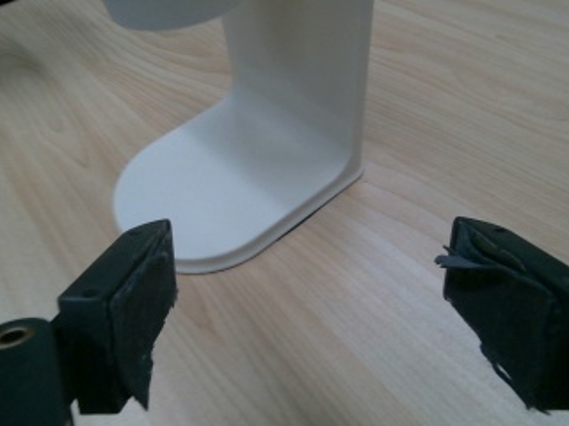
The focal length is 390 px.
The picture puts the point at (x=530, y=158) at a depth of 9 inches.
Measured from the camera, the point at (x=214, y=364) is 6 inches away.
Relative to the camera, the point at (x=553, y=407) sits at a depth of 3 inches.
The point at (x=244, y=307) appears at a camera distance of 7 inches.
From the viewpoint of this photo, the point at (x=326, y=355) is 6 inches away.
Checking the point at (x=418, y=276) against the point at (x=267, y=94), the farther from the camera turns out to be the point at (x=267, y=94).
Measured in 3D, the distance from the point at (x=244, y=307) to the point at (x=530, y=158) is 7 inches.
